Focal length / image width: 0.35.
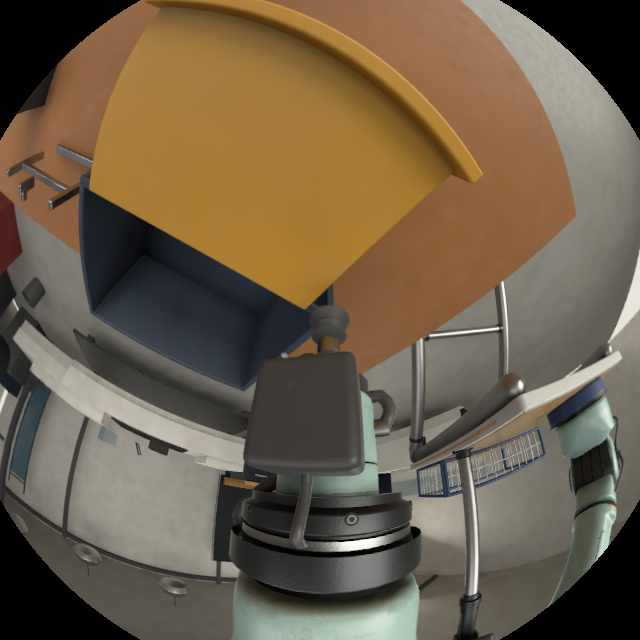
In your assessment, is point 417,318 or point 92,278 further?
point 417,318

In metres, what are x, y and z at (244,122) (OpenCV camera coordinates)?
(-0.036, -0.093, 0.070)

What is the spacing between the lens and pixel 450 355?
177.9cm

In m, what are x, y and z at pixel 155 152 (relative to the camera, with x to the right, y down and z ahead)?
(-0.091, -0.092, 0.072)

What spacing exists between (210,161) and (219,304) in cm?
29.0

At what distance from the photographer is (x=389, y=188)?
0.095 m

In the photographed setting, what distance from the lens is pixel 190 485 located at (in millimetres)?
3590

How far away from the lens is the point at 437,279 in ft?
1.071

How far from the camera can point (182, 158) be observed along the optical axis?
7.9 centimetres

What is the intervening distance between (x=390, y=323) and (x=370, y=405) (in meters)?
0.340

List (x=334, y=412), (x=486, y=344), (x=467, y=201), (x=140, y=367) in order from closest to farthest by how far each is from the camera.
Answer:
(x=334, y=412)
(x=467, y=201)
(x=486, y=344)
(x=140, y=367)

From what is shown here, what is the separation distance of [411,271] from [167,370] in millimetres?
2771

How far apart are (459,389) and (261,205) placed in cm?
304.5

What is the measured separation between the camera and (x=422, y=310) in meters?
0.378

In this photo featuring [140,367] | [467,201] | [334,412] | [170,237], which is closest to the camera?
[334,412]

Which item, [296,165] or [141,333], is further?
[141,333]

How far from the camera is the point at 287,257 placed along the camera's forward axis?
0.419 ft

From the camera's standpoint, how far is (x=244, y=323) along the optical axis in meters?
0.359

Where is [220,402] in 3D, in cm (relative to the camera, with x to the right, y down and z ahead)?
(-138.0, 114.4, 270.9)

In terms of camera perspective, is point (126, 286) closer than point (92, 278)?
No

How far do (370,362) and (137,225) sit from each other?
524 millimetres

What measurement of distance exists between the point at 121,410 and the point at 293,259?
2737 millimetres

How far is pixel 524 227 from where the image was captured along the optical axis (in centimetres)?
23.1
